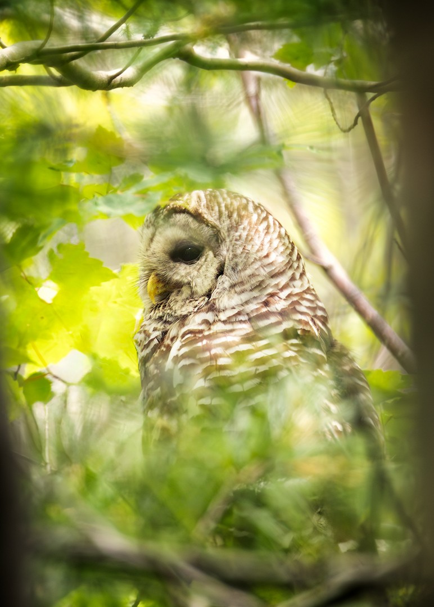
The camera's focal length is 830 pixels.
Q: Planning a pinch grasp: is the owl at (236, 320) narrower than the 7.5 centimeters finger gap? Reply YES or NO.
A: NO.
